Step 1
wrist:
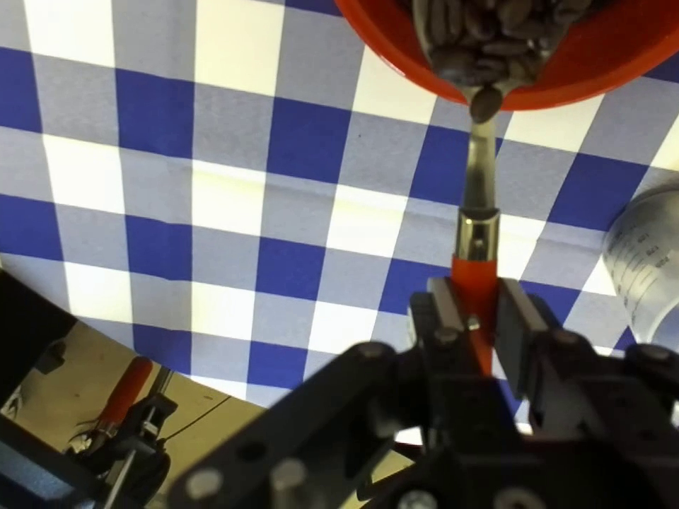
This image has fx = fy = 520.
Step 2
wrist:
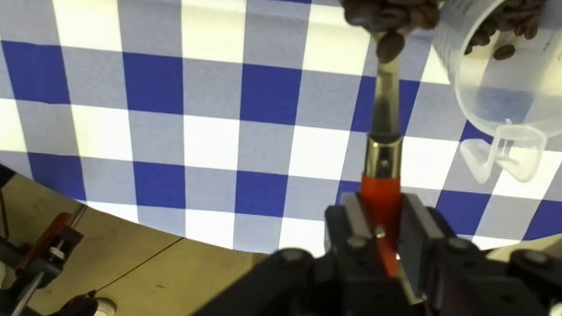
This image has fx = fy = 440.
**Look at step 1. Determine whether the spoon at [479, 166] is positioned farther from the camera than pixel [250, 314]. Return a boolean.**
false

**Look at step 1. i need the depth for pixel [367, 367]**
Depth: 11.5 centimetres.

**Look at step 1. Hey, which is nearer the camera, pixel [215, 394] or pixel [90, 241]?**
The closer one is pixel [90, 241].

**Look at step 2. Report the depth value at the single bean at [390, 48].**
I'd say 14.9 centimetres.

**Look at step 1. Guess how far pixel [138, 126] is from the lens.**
About 28.4 centimetres.

